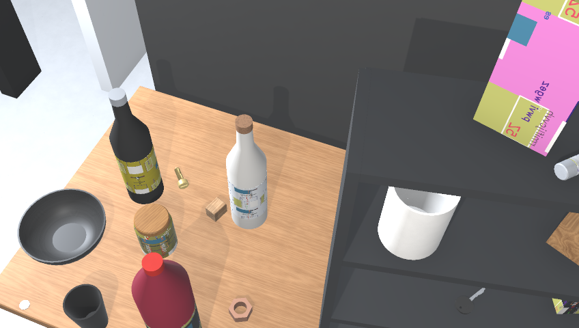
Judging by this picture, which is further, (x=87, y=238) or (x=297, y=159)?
(x=297, y=159)

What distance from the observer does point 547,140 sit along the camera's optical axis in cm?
60.6

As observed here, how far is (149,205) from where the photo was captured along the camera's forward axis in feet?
3.751

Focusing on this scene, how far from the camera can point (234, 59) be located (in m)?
1.376

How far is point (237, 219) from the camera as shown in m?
1.218

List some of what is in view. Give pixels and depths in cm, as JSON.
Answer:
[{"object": "jar", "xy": [155, 229], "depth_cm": 111.2}, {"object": "mug", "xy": [413, 225], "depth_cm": 69.6}, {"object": "bottle", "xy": [247, 178], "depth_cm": 108.7}]

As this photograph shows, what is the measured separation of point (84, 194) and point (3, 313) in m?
1.119

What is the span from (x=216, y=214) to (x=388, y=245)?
54.3 cm

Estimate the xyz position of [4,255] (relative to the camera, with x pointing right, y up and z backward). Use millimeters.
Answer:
(-1053, -339, -2196)

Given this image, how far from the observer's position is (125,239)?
3.988 ft

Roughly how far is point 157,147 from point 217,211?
9.62 inches

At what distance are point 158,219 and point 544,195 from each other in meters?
0.736

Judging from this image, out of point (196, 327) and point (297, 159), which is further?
point (297, 159)

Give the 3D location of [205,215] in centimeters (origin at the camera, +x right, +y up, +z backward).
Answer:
(-17.8, -10.9, -125.3)

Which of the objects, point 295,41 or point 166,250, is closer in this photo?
point 166,250

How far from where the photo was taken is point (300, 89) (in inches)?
54.03

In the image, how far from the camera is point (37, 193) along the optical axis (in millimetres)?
2360

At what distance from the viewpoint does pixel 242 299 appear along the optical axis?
1.122m
